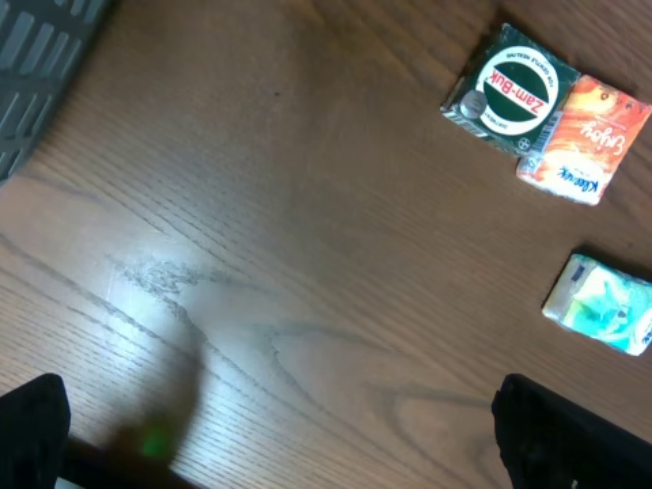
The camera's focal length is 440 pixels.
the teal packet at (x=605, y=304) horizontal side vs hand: Right
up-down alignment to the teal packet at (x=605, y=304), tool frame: 0.106 m down
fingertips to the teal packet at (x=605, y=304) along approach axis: 0.196 m
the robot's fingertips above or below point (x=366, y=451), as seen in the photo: Above
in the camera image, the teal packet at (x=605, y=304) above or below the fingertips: Above
